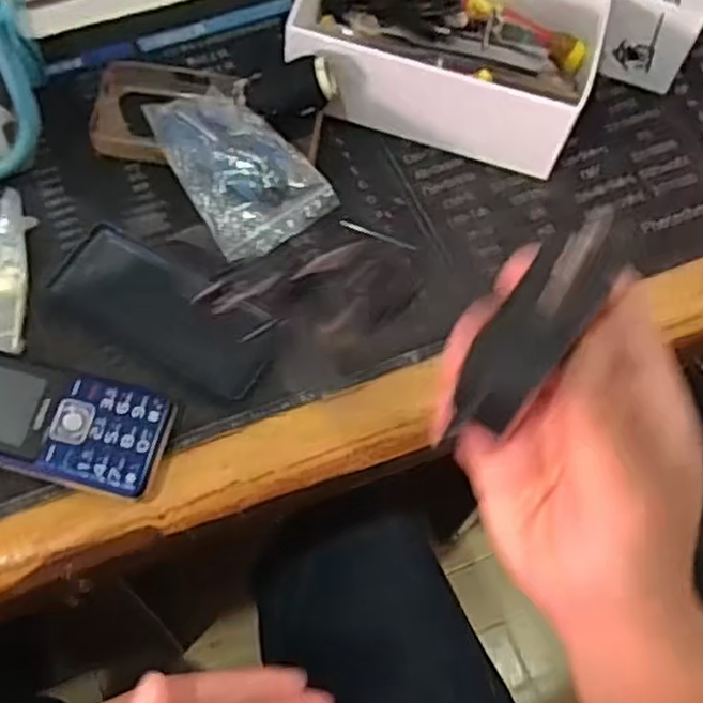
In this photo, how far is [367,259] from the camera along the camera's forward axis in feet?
1.474

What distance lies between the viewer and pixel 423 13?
491 millimetres

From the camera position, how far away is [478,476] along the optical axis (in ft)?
0.961

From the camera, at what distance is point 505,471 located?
28.6 cm

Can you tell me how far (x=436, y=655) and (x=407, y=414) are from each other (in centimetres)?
22.8

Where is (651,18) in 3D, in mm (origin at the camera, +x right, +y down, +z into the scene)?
(173, -186, 499)

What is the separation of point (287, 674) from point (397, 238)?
26.0 centimetres

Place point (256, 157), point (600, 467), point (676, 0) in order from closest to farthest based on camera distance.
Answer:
point (600, 467)
point (256, 157)
point (676, 0)

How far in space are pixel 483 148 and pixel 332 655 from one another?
373 millimetres

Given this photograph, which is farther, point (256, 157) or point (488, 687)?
point (488, 687)

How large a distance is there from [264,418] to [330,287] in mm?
86

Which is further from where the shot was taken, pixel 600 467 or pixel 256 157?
pixel 256 157

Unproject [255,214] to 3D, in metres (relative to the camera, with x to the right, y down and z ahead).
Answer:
(-0.055, -0.072, 0.444)

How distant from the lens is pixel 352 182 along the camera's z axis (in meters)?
0.478

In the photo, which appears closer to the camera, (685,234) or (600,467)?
(600,467)

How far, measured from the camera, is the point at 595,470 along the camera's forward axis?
252mm

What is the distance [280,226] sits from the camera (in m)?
0.447

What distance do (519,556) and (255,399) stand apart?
17.3 cm

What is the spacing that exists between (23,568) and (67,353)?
113mm

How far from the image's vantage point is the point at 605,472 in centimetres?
25.1

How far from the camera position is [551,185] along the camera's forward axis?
0.488m

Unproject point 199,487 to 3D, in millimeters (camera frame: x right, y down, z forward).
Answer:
(-79, 72, 380)

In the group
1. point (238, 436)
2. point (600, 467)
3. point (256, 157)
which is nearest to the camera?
point (600, 467)
